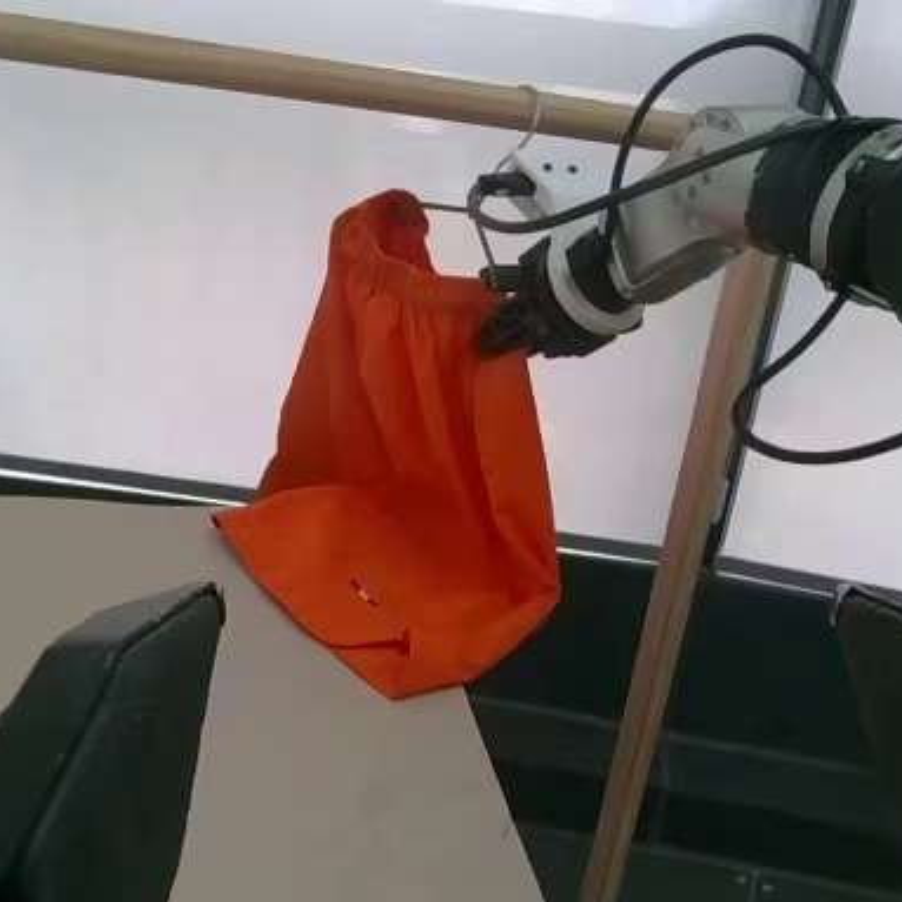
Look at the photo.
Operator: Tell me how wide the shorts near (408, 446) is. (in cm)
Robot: 21.7
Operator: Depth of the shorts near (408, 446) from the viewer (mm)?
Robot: 620
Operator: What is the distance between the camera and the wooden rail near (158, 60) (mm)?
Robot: 605
